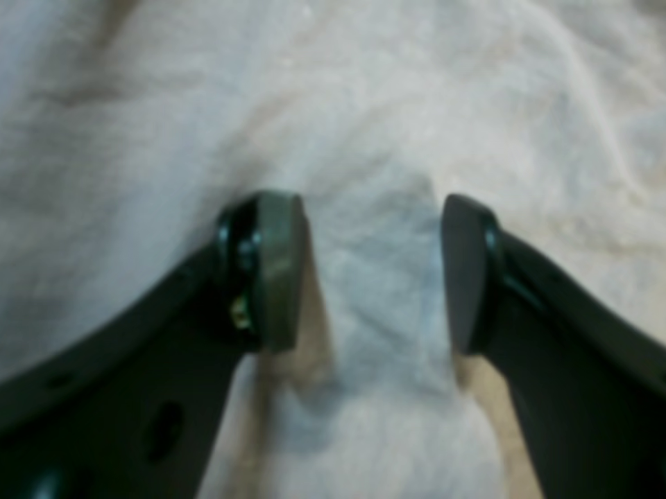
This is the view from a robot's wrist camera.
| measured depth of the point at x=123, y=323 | 7.1 cm |
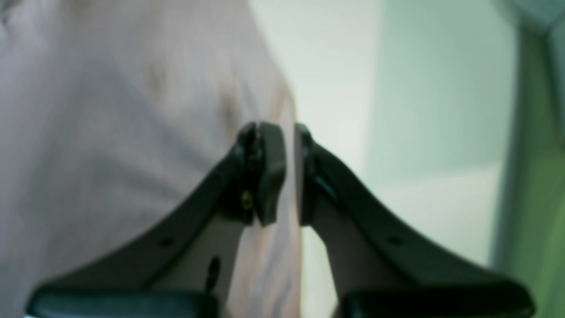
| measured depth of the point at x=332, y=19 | 17.9 cm |
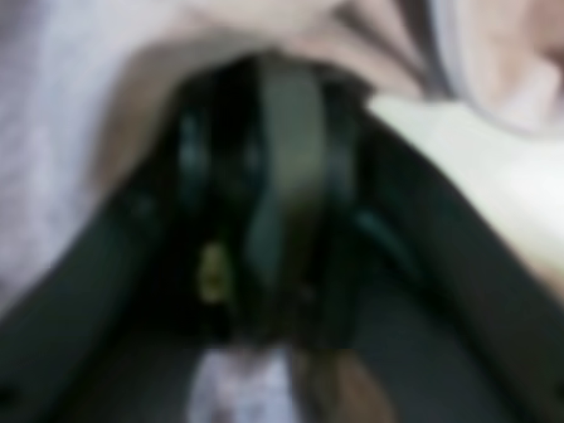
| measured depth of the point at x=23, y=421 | 5.6 cm |
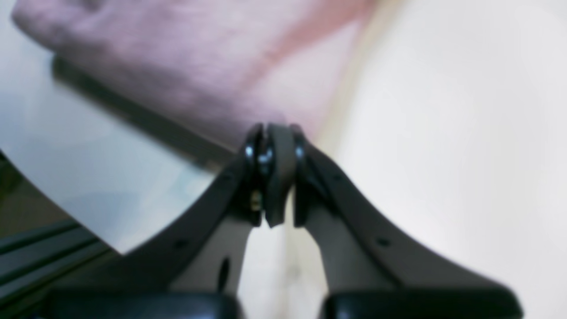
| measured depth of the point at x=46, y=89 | 17.2 cm |
